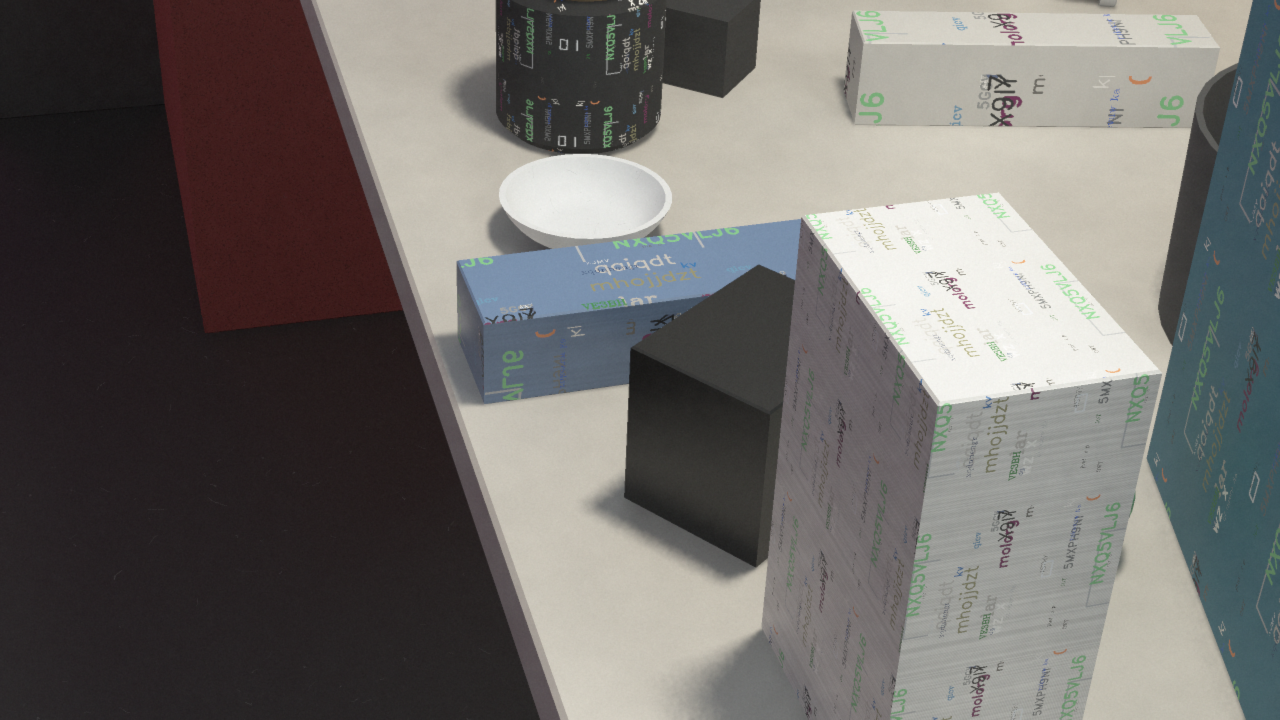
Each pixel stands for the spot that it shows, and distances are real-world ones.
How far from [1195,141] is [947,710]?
1.070 ft

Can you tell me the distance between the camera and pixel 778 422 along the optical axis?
2.138ft

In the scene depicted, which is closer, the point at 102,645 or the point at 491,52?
the point at 491,52

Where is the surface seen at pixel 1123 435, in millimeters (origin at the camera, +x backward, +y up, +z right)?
(-513, -20, 129)

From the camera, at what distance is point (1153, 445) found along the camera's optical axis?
737 millimetres

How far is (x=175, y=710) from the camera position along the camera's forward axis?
1.870 m

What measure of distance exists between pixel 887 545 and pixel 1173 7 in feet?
2.230

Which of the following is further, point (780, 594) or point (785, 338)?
point (785, 338)

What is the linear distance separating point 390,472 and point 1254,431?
164.7 centimetres

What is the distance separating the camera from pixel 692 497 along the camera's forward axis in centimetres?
68.8

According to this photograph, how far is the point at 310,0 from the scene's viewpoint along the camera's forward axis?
1.088 meters

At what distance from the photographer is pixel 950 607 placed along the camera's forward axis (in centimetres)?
53.1

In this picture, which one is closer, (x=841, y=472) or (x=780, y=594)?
(x=841, y=472)

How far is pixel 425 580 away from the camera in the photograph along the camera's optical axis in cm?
204.3

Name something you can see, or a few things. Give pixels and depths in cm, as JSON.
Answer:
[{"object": "box", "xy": [1026, 69], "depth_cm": 96.1}]

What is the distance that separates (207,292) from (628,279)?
5.579ft

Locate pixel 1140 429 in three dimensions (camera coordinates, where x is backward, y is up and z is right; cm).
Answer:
(-51.3, -1.9, 13.4)

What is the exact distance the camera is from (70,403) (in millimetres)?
2284
